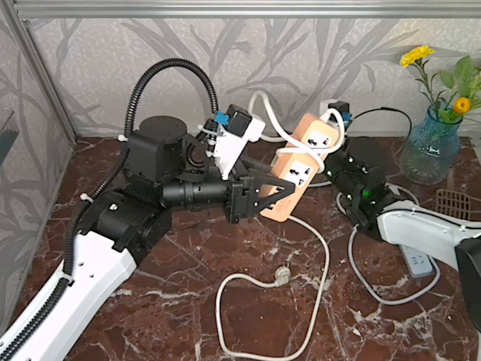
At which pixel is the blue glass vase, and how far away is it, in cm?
(431, 149), 104.8 cm
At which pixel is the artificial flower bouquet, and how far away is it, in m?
(454, 95), 1.018 m
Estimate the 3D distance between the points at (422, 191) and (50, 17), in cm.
98.4
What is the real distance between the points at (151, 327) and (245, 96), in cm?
61.3
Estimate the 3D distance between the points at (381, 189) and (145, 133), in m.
0.429
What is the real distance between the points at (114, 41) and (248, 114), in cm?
63.0
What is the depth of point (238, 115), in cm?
55.1
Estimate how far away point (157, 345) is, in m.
0.868
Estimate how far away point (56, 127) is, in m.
1.195
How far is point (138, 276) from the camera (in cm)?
96.3
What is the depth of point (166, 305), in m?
0.922
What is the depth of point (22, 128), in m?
1.037
